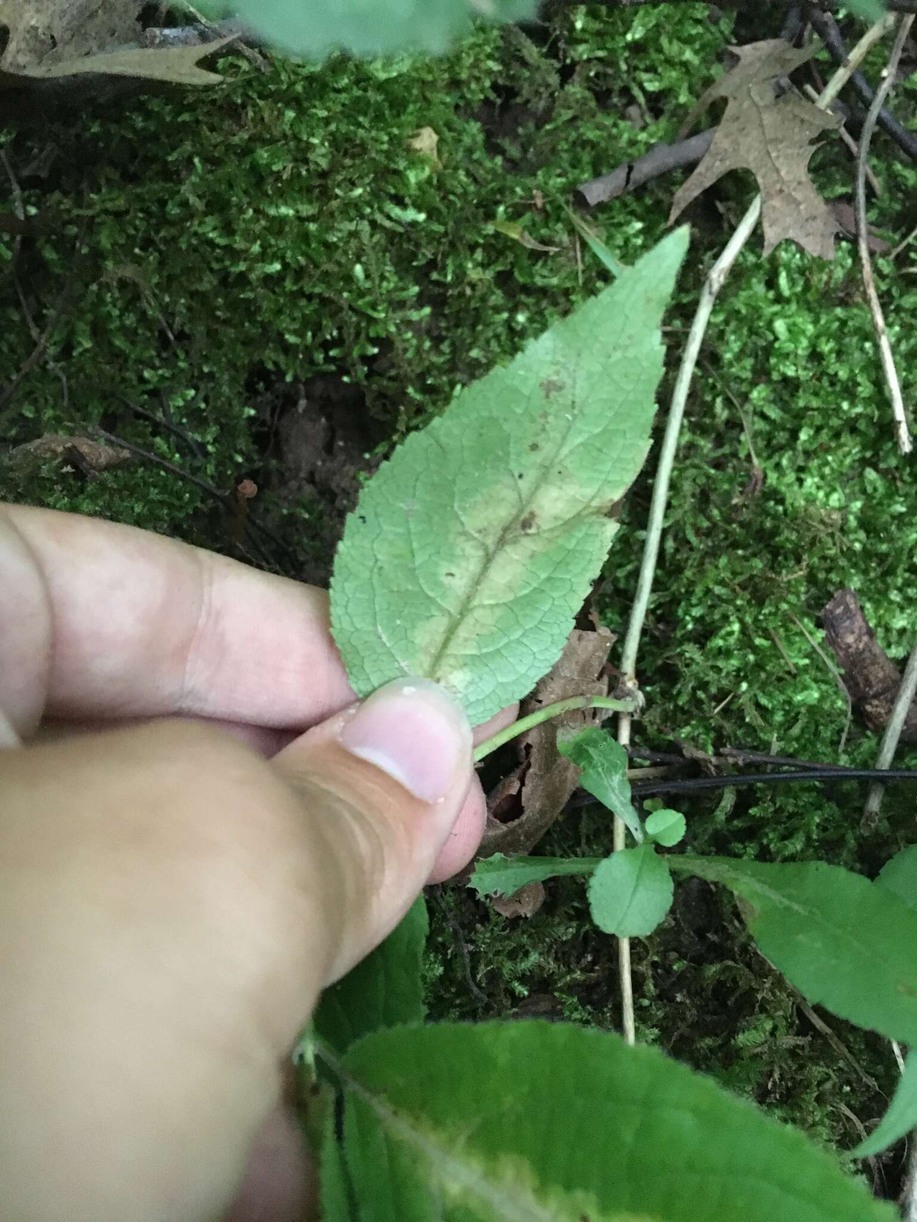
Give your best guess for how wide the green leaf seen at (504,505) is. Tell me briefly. Roughly 37 mm.
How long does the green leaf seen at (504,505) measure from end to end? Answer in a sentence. I make the green leaf seen at (504,505) about 90 mm.
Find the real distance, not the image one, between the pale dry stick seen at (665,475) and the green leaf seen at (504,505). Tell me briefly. Roughly 62 mm in a straight line.
